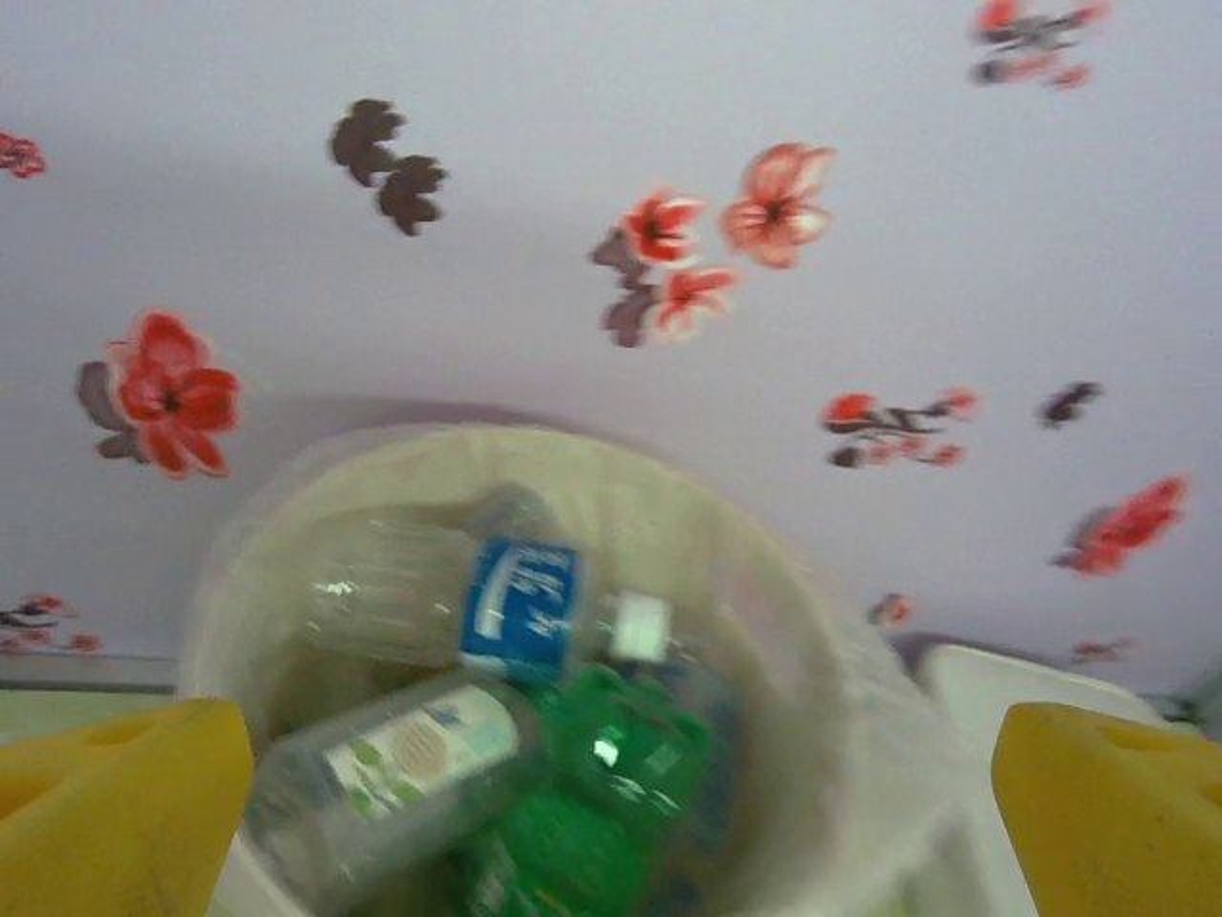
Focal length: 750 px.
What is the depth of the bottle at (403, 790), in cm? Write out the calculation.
True size: about 6.1 cm
Opposite edges: (354, 710), (440, 850)
Apparent size = sqrt((440 - 354)^2 + (850 - 710)^2) = 164 px
Depth = focal length * true size / apparent size = 750 * 6.1 / 164 = 27.9 cm
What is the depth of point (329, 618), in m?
0.38
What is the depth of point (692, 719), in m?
0.30
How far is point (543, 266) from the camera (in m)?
0.41
